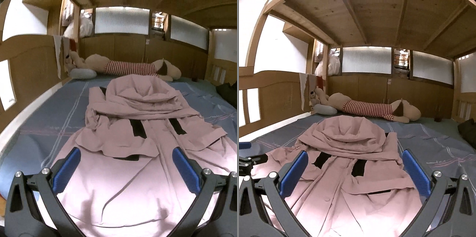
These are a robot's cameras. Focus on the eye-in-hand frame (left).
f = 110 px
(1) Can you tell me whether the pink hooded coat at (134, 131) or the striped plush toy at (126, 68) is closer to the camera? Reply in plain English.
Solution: Of the two, the pink hooded coat at (134, 131) and the striped plush toy at (126, 68), the one nearest the camera is the pink hooded coat.
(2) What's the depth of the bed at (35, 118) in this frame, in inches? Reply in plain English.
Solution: The camera sees the bed at (35, 118) at a depth of 18.0 inches.
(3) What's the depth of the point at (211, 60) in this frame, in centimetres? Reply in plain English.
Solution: The point at (211, 60) is at a depth of 109.5 centimetres.
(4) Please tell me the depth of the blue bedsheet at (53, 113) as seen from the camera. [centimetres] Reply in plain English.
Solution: The distance between the lens and the blue bedsheet at (53, 113) is 49.1 centimetres.
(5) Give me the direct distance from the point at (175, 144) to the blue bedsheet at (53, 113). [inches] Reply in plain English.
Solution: The actual distance between the point at (175, 144) and the blue bedsheet at (53, 113) is close to 21.2 inches.
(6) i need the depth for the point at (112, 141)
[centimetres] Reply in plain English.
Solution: The point at (112, 141) lies at roughly 26.3 centimetres from the camera.
